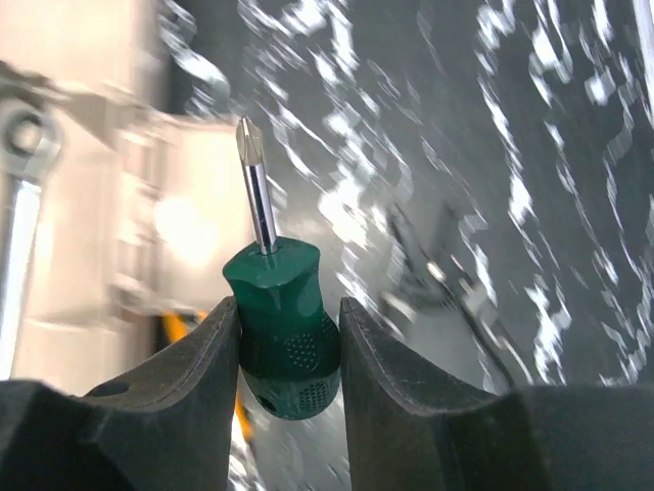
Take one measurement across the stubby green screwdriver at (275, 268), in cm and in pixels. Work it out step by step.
Physical span ≈ 2.6 cm
Endpoints: (225, 278), (318, 260)
Apparent span = √((318 − 225)² + (278 − 260)²) = 95 px
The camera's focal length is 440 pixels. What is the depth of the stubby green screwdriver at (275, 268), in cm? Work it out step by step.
Distance from the camera = focal length × physical span ÷ apparent span = 440 × 2.6 ÷ 95 = 12.0 cm
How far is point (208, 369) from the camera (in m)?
0.087
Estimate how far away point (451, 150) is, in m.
0.308
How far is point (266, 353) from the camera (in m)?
0.128
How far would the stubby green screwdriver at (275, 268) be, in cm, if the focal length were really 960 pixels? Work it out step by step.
Distance from the camera = focal length × physical span ÷ apparent span = 960 × 2.6 ÷ 95 = 26.3 cm
